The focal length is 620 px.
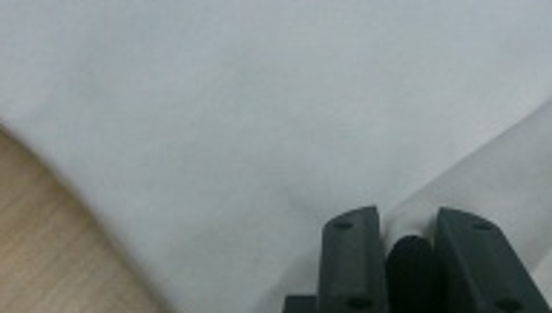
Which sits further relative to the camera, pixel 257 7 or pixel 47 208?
pixel 257 7

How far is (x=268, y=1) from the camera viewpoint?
0.502ft

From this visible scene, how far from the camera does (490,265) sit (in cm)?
8.0

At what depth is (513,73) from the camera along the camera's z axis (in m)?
0.140

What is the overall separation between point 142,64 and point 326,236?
0.064 metres

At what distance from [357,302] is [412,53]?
0.270ft

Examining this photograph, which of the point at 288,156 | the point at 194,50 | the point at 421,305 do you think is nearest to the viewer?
the point at 421,305

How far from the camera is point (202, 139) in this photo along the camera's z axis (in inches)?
4.86

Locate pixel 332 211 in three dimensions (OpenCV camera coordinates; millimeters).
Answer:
(10, 10, 111)

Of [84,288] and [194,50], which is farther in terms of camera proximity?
[194,50]

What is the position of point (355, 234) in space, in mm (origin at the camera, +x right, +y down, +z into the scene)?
(12, 12, 95)

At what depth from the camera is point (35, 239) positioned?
0.128 m

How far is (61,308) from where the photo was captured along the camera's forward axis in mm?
119

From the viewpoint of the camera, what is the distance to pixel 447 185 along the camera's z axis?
0.113 meters

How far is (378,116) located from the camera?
12.9 centimetres

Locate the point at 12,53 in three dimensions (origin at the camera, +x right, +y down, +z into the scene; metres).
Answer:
(-0.054, -0.021, 0.138)

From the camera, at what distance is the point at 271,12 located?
15.0 cm

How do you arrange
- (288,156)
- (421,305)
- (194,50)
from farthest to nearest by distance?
1. (194,50)
2. (288,156)
3. (421,305)

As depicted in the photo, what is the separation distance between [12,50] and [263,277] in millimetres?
77

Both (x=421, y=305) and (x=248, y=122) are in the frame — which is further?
(x=248, y=122)

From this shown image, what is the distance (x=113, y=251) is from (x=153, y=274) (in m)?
0.015

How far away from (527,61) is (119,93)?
0.091 meters

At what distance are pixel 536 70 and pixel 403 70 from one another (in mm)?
31
